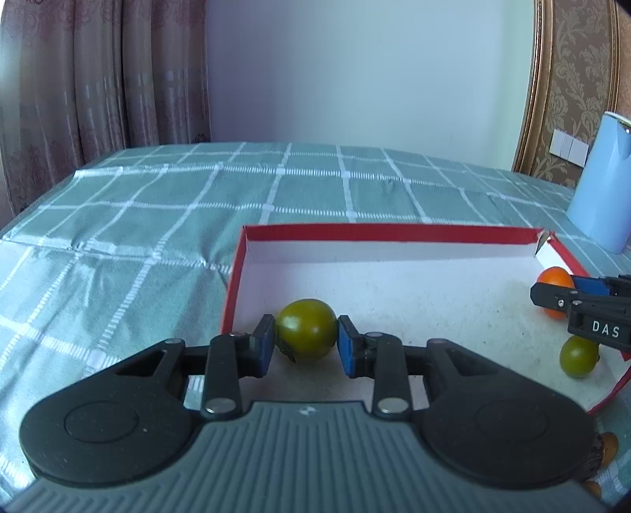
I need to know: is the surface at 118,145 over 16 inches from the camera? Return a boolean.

true

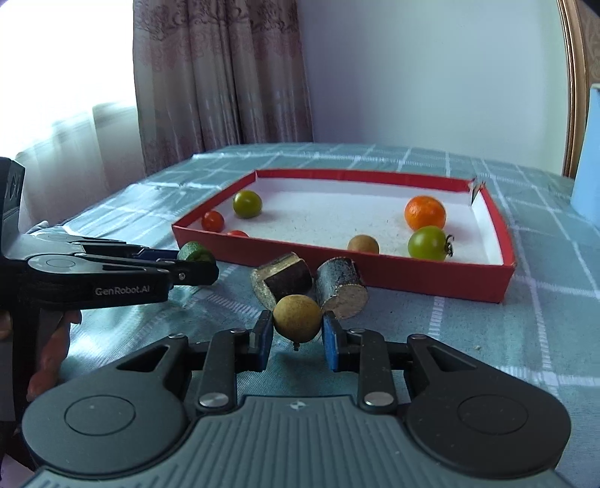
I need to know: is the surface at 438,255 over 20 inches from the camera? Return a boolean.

false

